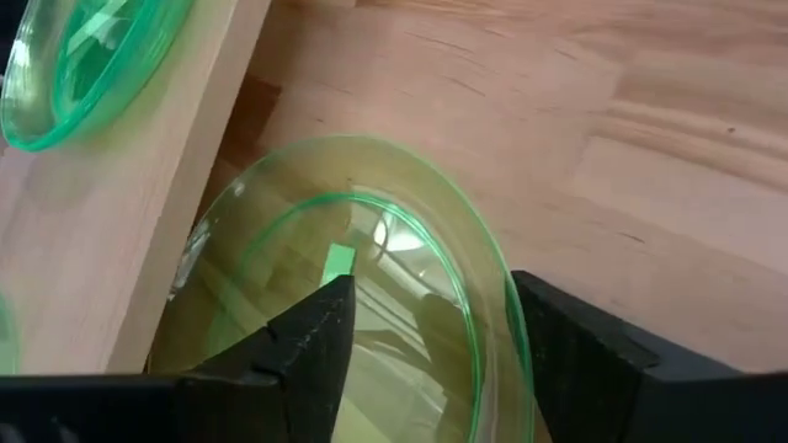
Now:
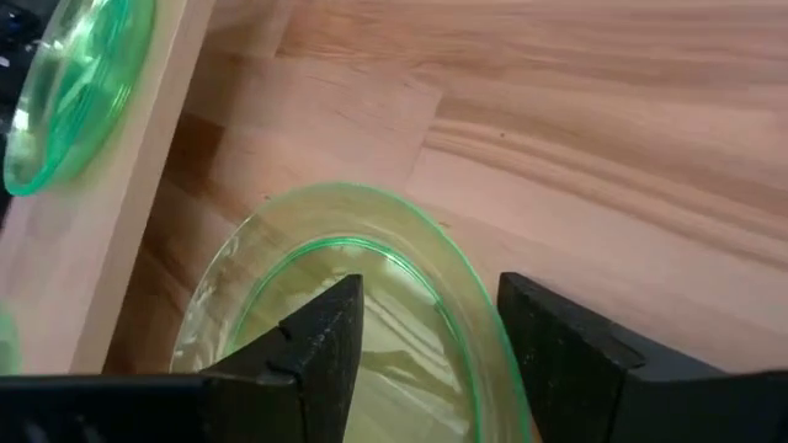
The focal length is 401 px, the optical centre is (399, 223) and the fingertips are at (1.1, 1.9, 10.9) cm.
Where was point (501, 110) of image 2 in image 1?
[726, 96]
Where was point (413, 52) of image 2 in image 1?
[575, 12]
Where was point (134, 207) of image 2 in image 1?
[186, 190]
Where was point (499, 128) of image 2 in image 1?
[723, 120]
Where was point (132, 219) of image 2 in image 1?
[181, 206]
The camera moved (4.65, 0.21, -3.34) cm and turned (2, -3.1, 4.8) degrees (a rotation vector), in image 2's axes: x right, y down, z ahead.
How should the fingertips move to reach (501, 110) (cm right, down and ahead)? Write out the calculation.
Match in image 1: (726, 96)
Lens distortion: small
Without the rotation = (726, 96) rotated by (-2, 3.1, -4.8) degrees = (748, 77)
Disparity in x = 748 − 501 = 247 px
Pixels from centre = 748 − 399 = 349 px
Depth = (focal length × move right − pixels from centre × move ahead) / disparity = (401 × 4.65 − 349 × (-3.34)) / 247 = (1864.65 − (-1165.66)) / 247 = 3030.31 / 247 = 12.3 cm
Right of the camera = (x − centre x) × depth / focal length = (501 − 399) × 12.3 / 401 = 3.1 cm
Down from the camera = (y − centre y) × depth / focal length = (110 − 223) × 12.3 / 401 = -3.5 cm
Offset = (right, down, depth) − fingertips = (3.1, -3.5, 12.3) − (1.1, 1.9, 10.9) = (2.0, -5.4, 1.4) cm
Between the fingers? no
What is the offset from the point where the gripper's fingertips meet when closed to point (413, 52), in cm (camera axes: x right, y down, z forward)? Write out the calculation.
Match in image 1: (575, 12)
Lens distortion: small
Without the rotation = (575, 12) rotated by (-2, 3.1, -4.8) degrees = (580, 10)
Disparity in x = 580 − 413 = 167 px
Pixels from centre = 580 − 399 = 181 px
Depth = (focal length × move right − pixels from centre × move ahead) / disparity = (401 × 4.65 − 181 × (-3.34)) / 167 = (1864.65 − (-604.54)) / 167 = 2469.19 / 167 = 14.8 cm
Right of the camera = (x − centre x) × depth / focal length = (413 − 399) × 14.8 / 401 = 0.5 cm
Down from the camera = (y − centre y) × depth / focal length = (52 − 223) × 14.8 / 401 = -6.3 cm
Offset = (right, down, depth) − fingertips = (0.5, -6.3, 14.8) − (1.1, 1.9, 10.9) = (-0.6, -8.2, 3.9) cm
Between the fingers? no
